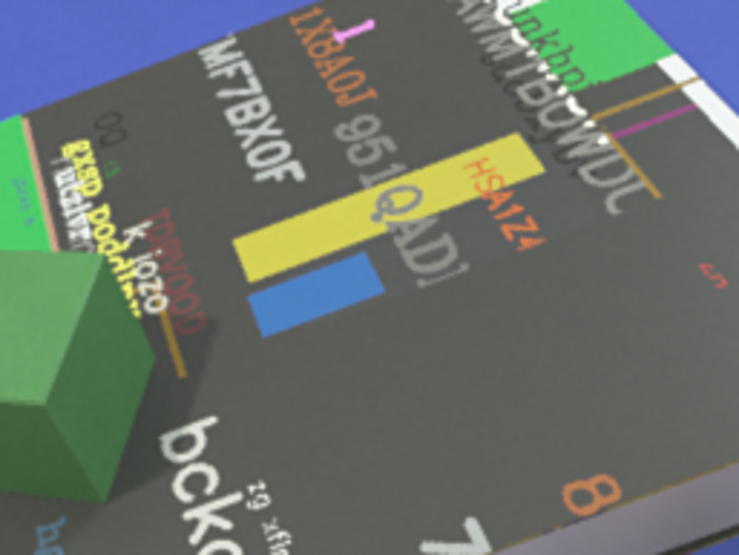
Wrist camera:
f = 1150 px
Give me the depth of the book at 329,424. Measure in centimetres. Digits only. 19.4
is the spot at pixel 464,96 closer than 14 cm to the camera No.
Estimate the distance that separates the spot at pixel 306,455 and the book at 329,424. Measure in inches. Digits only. 0.3
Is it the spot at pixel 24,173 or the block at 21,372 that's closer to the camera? block at 21,372
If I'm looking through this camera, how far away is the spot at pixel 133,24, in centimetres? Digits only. 31.9
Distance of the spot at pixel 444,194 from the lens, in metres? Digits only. 0.224
